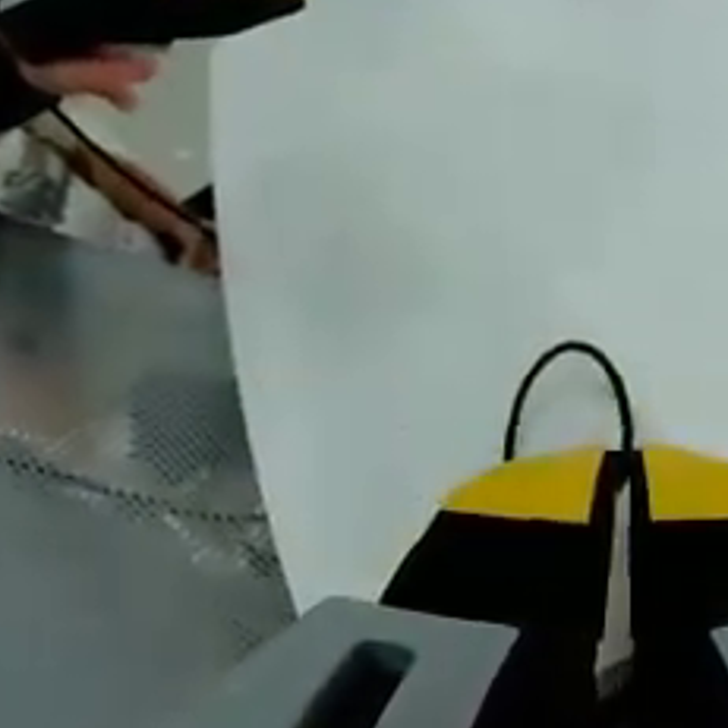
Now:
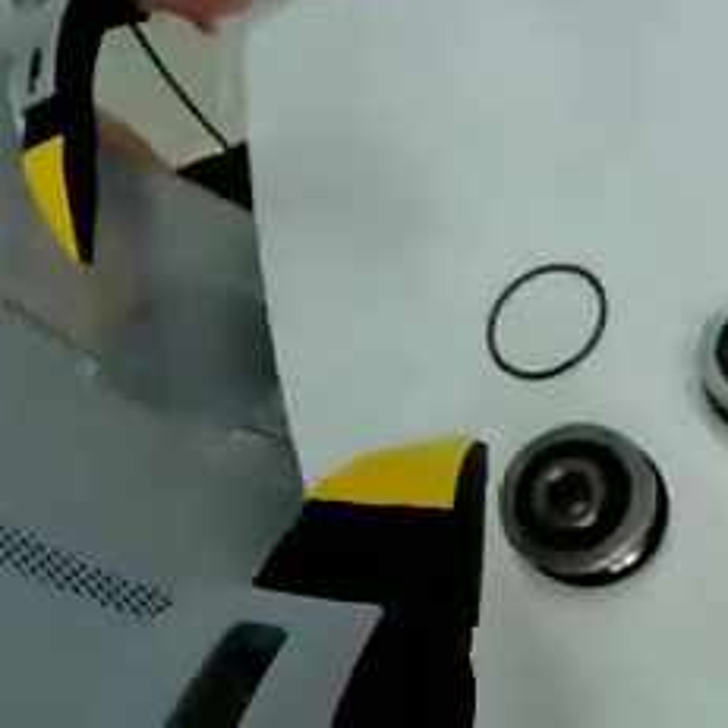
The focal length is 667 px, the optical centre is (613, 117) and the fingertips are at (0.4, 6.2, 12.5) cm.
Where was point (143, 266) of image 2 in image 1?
[77, 387]
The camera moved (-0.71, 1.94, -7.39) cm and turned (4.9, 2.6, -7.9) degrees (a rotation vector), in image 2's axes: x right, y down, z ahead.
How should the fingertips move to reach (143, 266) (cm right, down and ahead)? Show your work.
In image 1: (77, 387)
Lens distortion: too large to triangulate
Estimated depth ≈ 25.2 cm
Right of the camera ≈ -22.2 cm
Down from the camera ≈ 7.0 cm
From the fingertips = (right, down, depth) - fingertips = (-22.2, 7.0, 25.2) - (0.4, 6.2, 12.5) = (-22.6, 0.8, 12.7) cm
Between the fingers? no
